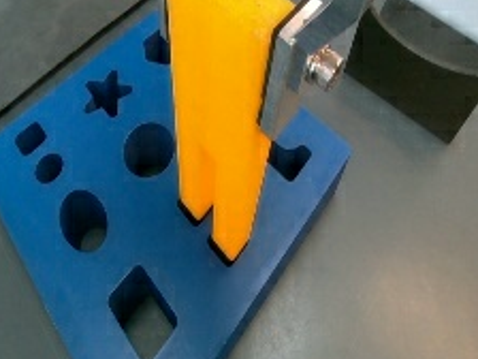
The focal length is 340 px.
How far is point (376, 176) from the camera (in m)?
0.319
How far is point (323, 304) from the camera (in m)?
0.265
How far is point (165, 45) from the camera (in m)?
0.374
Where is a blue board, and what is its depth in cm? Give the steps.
Position in the image: (90, 165)
Endpoints: (7, 127), (263, 297)
Span in the image = √((263 - 7)² + (297 - 127)²) = 307 px
Real span ≈ 24.3 cm
Depth = focal length × real span / span in the image = 340 × 24.3 / 307 = 26.9 cm
